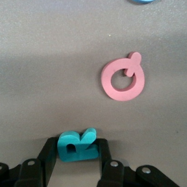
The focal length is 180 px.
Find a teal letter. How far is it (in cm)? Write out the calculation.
Pixel: (77, 146)
Edge pixels: (57, 147), (92, 143)
Size in the image = √((92 − 57)² + (147 − 143)²) = 35 px
Actual size ≈ 2.9 cm
Depth = focal length × actual size / size in the image = 180 × 2.9 / 35 = 14.9 cm
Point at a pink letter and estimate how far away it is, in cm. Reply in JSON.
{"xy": [123, 79], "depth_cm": 14.1}
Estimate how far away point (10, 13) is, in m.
0.130
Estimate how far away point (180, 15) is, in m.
0.130
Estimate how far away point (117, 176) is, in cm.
10.0
